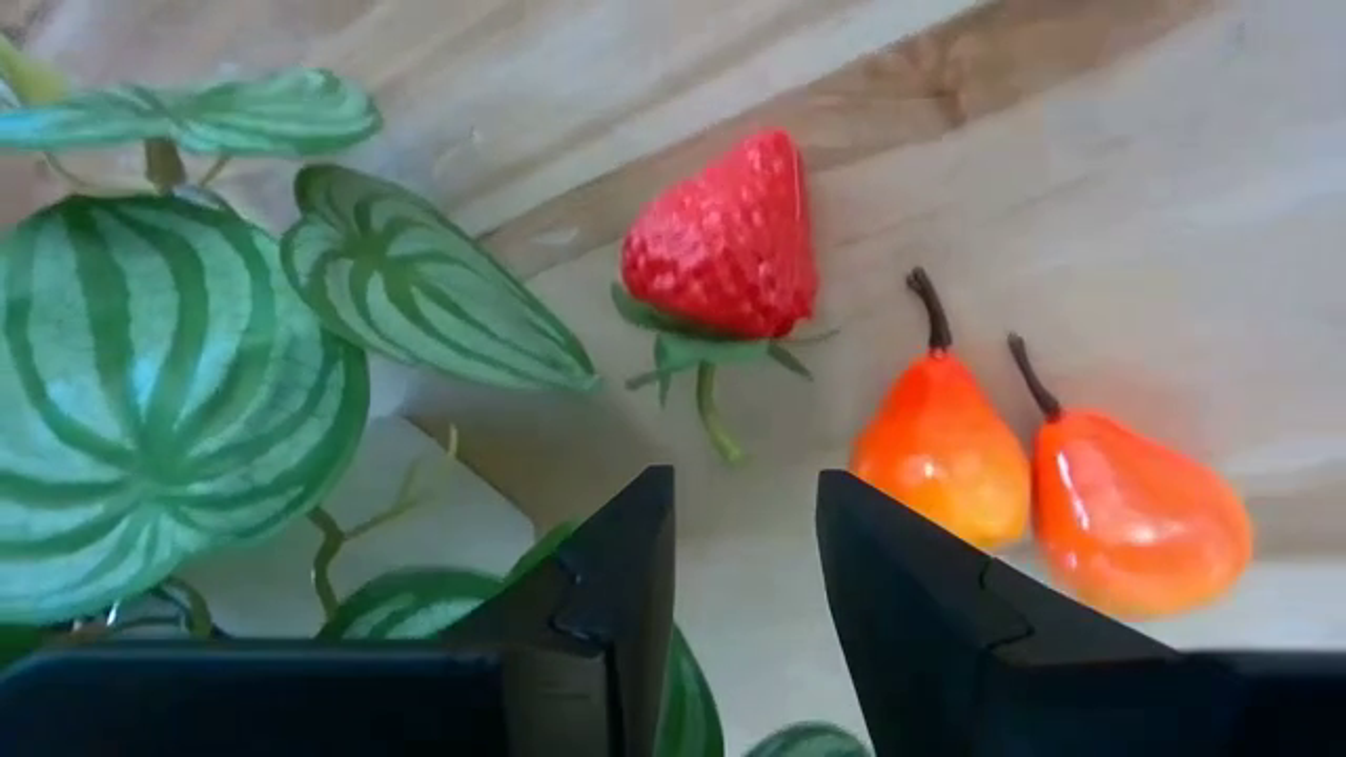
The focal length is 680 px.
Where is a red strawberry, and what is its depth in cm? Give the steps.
Pixel: (718, 251)
Opposite edges: (623, 255), (808, 229)
Size in pixels = sqrt((808 - 623)^2 + (255 - 229)^2) = 187 px
Actual size: about 3.0 cm
Distance from the camera = focal length * actual size / size in pixels = 680 * 3.0 / 187 = 10.9 cm
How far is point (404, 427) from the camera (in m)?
0.179
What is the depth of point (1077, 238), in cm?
11.3
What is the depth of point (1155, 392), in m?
0.123
